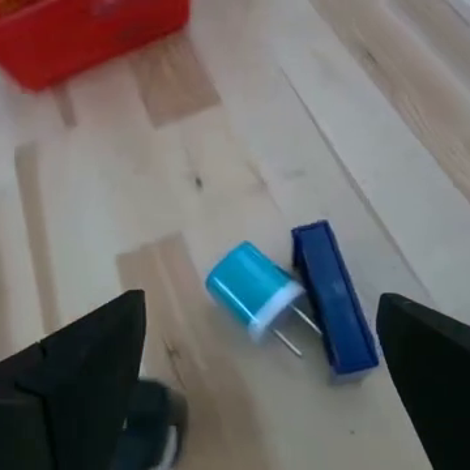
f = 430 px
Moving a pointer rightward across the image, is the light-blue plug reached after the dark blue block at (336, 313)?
no

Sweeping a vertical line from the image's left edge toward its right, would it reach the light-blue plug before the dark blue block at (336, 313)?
yes

